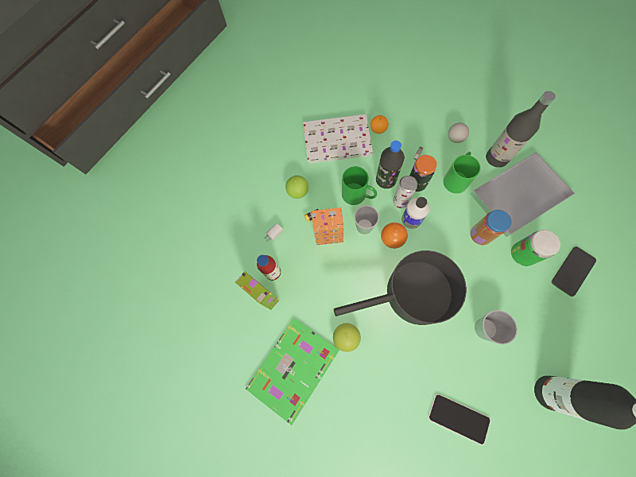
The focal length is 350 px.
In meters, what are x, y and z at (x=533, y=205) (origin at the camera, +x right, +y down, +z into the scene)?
(0.688, -0.106, 1.109)

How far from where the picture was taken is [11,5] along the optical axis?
30.06 inches

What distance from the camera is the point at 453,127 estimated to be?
1148 millimetres

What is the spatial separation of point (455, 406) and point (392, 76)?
3.680ft

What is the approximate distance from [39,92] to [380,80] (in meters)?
1.110

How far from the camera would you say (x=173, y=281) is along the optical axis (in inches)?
43.29

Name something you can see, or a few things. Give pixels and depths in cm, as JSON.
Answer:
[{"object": "can", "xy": [405, 191], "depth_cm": 101.4}, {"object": "tray", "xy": [523, 191], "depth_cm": 112.4}, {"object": "jar", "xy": [536, 248], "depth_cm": 94.4}]

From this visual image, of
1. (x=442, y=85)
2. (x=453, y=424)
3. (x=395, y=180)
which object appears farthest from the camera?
(x=442, y=85)

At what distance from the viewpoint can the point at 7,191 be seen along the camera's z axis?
4.045ft

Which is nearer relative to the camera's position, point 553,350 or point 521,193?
point 553,350

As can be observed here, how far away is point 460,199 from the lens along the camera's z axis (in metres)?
1.132

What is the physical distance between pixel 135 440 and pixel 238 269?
546mm

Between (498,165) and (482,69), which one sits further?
(482,69)

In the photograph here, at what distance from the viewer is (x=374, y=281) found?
1.065 meters

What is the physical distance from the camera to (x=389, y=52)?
1.328 m

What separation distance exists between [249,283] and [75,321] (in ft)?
2.016

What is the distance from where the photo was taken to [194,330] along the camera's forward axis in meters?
1.050

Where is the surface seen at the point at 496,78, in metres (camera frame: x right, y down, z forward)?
(0.652, -0.585, 1.266)
